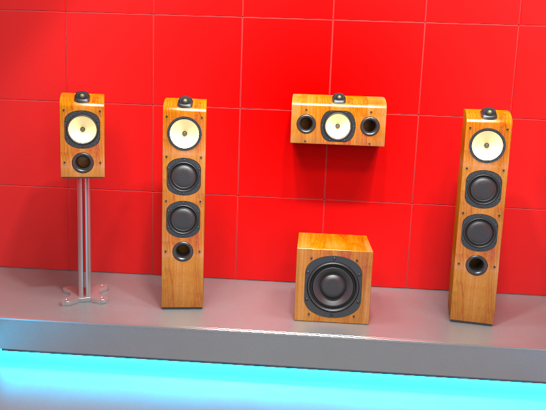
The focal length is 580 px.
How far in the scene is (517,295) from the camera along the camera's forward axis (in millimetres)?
3328

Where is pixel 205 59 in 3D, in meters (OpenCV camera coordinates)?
(-0.38, -0.82, 3.24)

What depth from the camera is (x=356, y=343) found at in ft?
8.62

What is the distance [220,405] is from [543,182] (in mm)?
2122

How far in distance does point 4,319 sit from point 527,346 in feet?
7.84

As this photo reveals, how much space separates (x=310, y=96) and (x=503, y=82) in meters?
1.06

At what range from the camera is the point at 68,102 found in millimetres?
2768

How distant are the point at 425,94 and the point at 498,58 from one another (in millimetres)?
430

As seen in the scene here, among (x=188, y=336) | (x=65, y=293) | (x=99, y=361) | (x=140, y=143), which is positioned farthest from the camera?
(x=140, y=143)

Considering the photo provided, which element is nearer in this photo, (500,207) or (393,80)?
(500,207)

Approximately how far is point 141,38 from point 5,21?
79cm

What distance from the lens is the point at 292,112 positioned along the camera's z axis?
3028 millimetres

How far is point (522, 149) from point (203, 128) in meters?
1.77

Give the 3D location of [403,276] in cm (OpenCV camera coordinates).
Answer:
(76, 42, 337)

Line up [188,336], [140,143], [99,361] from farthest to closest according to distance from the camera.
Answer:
[140,143] → [99,361] → [188,336]

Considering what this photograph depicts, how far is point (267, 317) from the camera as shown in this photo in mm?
2838

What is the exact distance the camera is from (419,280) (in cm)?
336

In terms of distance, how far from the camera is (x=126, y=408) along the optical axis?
2450mm

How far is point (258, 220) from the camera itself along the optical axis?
3.37 m

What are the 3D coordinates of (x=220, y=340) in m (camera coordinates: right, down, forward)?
(-0.24, 0.62, 2.67)

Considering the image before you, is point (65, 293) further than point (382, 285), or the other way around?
point (382, 285)

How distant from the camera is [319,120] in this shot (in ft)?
9.92
